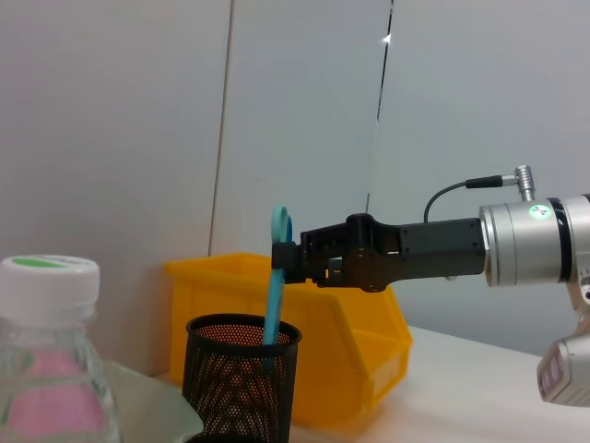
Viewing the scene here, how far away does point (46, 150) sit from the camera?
1.424 feet

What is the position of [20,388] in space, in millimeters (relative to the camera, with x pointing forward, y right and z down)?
(180, -85, 52)

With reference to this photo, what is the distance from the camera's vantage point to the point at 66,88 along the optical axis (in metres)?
0.440

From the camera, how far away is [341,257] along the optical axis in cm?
41.6

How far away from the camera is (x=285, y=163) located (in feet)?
2.380

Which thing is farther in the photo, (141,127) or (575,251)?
(141,127)

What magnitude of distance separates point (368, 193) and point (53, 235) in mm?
600

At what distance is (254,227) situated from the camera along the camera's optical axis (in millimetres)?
689

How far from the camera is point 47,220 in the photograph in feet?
1.455

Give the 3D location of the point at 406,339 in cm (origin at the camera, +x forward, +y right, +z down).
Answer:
(57.0, 11.8, 11.7)

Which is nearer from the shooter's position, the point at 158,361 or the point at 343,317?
the point at 343,317

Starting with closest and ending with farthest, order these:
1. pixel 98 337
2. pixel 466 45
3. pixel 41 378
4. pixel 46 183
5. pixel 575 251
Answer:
1. pixel 41 378
2. pixel 575 251
3. pixel 46 183
4. pixel 98 337
5. pixel 466 45

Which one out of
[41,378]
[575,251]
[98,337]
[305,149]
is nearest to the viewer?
[41,378]

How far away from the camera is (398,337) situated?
571mm

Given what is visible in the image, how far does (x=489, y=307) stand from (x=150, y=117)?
61.8cm

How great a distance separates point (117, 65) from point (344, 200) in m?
0.479

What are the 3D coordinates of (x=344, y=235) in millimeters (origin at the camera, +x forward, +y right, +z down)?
(414, 41, 9)

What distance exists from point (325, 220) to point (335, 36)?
0.262 m

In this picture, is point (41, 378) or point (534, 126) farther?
point (534, 126)

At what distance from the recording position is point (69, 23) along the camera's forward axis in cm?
43.5

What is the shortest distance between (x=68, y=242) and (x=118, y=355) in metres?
0.128

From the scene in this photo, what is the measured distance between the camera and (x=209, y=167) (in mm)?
600

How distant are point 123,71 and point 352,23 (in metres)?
0.439
